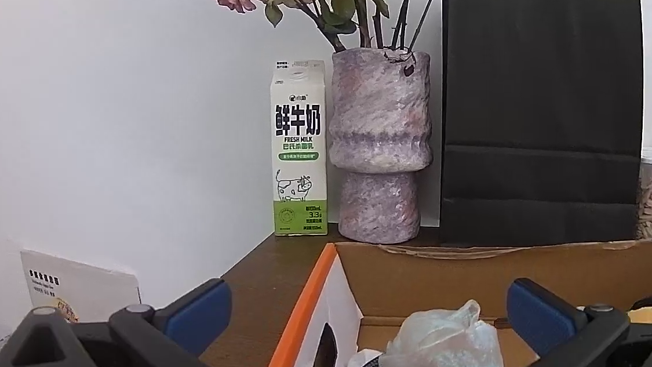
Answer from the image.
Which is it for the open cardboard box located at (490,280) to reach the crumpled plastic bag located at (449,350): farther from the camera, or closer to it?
closer
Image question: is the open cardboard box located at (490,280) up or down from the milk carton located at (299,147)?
down
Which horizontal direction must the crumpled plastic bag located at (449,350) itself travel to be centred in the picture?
left
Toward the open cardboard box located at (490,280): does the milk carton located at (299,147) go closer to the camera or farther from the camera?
closer
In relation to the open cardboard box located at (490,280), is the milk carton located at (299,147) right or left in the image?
left
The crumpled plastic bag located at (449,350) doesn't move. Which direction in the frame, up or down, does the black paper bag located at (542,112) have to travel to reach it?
down
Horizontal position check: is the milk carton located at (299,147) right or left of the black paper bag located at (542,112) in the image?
left
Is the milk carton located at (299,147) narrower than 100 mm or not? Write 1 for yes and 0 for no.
1
